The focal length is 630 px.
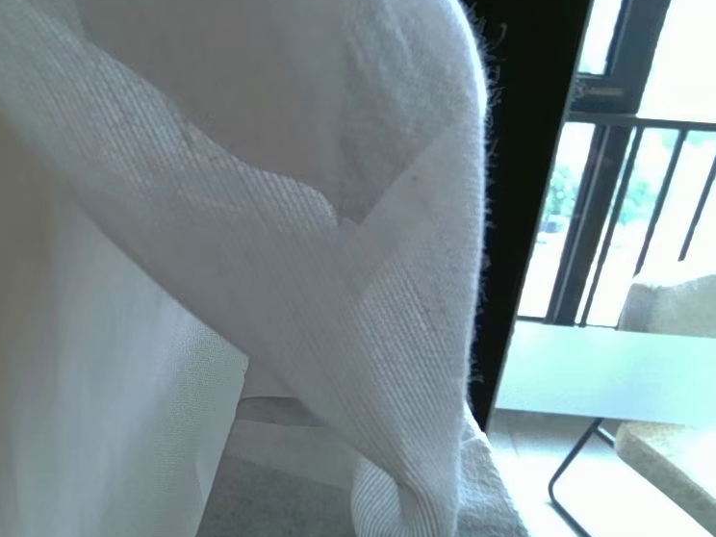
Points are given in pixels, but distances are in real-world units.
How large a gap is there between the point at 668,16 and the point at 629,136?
1.106 feet

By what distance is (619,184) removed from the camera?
2044mm

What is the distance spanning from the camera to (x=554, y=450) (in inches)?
83.93

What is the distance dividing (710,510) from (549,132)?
148.5cm

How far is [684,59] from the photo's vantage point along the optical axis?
1.943 meters

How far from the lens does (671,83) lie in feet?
6.470

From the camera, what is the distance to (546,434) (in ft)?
7.166

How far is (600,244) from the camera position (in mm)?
2126

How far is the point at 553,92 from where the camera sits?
1.132 ft

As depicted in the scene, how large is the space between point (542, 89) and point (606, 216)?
186.8cm

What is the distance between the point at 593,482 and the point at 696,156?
1049mm

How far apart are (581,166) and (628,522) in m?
1.071

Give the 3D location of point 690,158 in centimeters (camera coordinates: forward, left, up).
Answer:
(201.6, -99.4, 32.9)

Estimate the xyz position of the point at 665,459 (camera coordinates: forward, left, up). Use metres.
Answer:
(1.625, -0.754, -0.477)

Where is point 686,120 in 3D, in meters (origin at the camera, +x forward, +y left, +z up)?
(1.992, -0.970, 0.437)

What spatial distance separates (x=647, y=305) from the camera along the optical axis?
164.5 cm

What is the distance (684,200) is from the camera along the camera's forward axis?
207.5 centimetres
